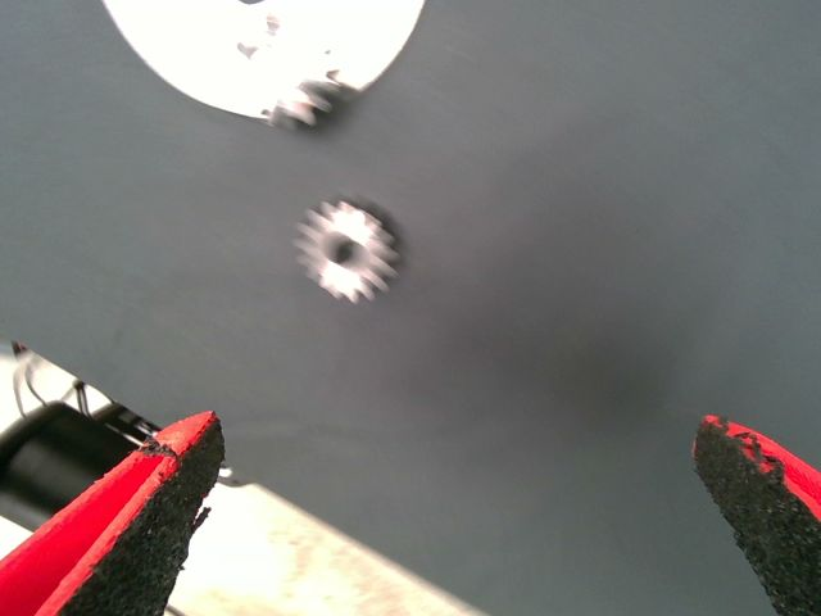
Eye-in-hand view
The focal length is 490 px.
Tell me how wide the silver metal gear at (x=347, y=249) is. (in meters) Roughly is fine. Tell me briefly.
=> Side to side, the width of the silver metal gear at (x=347, y=249) is about 0.05m.
